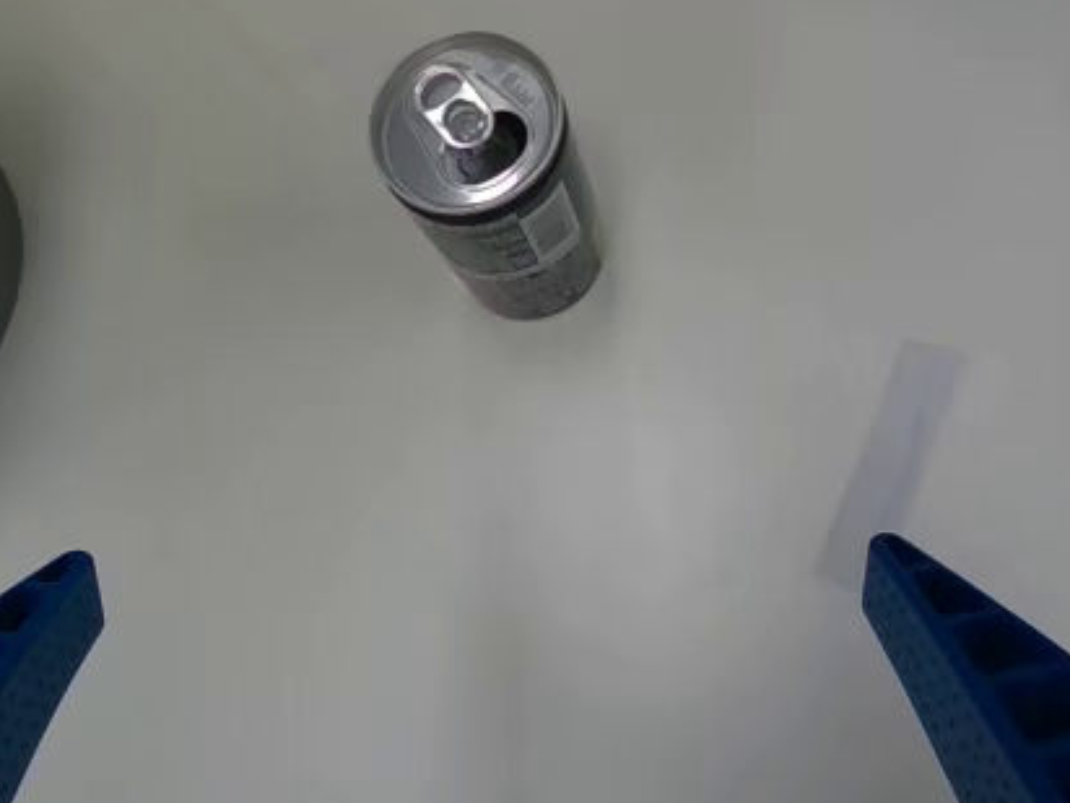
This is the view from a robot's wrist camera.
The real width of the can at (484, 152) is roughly 0.047 m.
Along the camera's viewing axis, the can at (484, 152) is 0.265 m out.
